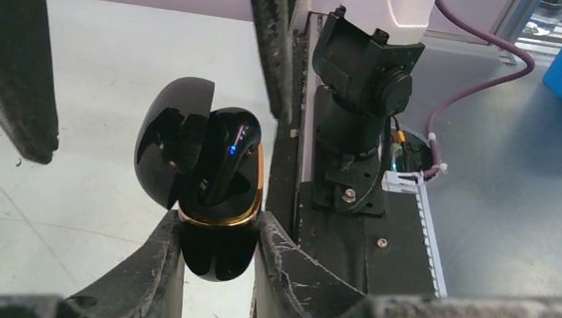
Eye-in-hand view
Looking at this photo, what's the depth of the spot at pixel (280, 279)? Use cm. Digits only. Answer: 8.7
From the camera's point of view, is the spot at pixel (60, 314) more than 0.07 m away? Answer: no
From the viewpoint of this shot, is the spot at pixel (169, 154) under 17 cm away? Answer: yes
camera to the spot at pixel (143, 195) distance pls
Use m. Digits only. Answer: 0.401
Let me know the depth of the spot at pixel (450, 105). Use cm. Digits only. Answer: 58.5
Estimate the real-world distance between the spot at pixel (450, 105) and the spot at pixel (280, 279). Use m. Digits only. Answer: 0.552
